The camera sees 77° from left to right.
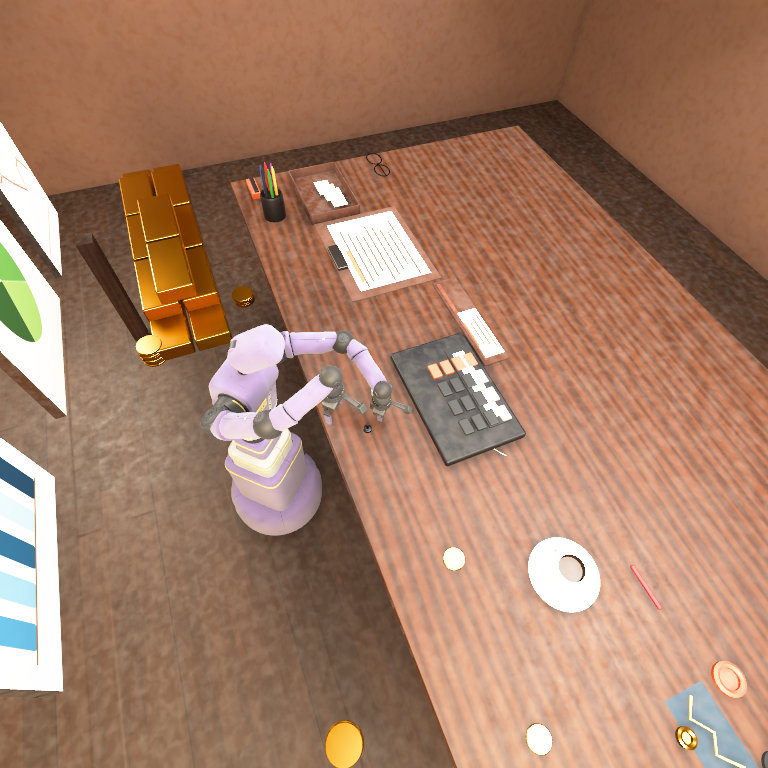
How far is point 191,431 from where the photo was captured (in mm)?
2650

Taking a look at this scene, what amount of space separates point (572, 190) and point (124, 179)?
232.1cm

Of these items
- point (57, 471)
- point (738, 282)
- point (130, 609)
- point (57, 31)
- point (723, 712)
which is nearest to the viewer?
point (723, 712)

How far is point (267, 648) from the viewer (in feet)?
6.84

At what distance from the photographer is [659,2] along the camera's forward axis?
3.61 m

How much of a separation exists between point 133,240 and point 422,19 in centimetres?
312.2

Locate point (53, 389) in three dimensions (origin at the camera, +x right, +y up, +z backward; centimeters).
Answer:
(-120.9, -2.0, -175.8)

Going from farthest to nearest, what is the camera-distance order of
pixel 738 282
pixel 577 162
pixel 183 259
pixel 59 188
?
1. pixel 577 162
2. pixel 59 188
3. pixel 738 282
4. pixel 183 259

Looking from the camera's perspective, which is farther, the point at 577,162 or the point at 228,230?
the point at 577,162

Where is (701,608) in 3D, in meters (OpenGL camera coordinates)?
(0.976, -0.690, -1.477)

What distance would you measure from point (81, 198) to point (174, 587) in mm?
3141

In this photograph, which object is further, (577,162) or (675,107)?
(577,162)

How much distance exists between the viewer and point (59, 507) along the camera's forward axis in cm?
239.2

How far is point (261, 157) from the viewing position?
162.03 inches

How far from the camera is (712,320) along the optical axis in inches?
84.47

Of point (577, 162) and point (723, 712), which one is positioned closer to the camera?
point (723, 712)

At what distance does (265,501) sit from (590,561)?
4.433 feet

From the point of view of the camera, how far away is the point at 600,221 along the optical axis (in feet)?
8.22

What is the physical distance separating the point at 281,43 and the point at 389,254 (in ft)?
7.83

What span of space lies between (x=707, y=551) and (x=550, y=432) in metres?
0.61

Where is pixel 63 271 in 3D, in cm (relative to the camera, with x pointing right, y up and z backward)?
(-219.4, 77.0, -328.9)

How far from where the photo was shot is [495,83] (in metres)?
4.45

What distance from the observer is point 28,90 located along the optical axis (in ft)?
10.44
